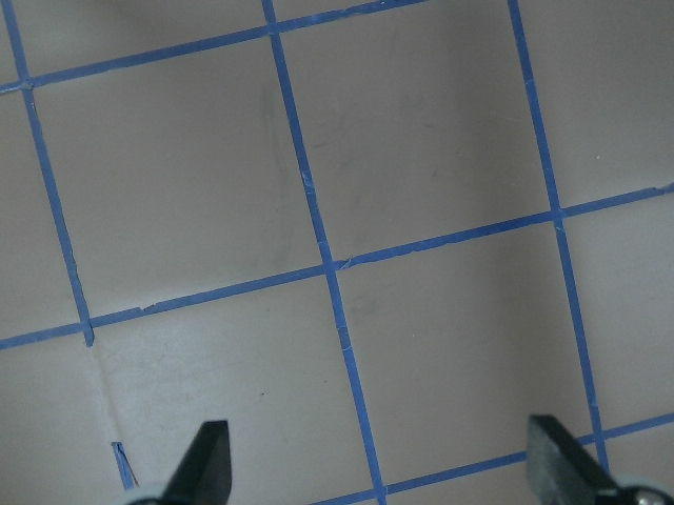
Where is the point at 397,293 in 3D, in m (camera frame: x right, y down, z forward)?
(0.059, 0.041, 0.495)

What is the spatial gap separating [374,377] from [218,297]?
0.580ft

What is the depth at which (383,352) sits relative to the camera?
498 millimetres

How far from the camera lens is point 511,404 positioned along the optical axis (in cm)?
50.8

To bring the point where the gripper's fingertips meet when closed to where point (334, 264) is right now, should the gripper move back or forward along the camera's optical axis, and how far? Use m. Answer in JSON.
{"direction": "forward", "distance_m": 0.331}

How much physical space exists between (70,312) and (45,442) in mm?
134

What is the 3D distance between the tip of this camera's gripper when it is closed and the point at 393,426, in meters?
0.367

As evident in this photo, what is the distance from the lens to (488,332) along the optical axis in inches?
19.77

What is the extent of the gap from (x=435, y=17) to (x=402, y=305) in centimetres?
28.7

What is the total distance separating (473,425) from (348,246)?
22.7 centimetres

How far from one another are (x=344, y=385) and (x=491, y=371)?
0.151 m

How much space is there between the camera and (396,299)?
0.496m

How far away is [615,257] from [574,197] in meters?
0.076

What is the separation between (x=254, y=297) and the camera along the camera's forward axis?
19.26 inches

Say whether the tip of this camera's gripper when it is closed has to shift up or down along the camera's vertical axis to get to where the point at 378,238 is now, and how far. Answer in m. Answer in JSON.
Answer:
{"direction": "up", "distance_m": 0.072}

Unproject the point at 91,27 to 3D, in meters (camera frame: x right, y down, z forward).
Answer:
(-0.238, -0.216, 0.467)

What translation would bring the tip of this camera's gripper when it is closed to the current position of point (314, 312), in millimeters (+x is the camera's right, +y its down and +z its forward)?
(-37, 3, 333)

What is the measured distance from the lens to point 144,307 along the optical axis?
48.5 cm

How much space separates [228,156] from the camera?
0.480 meters

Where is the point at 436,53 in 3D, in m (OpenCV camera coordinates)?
(0.096, -0.197, 0.483)

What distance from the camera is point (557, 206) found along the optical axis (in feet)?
1.633

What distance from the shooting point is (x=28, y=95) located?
468mm
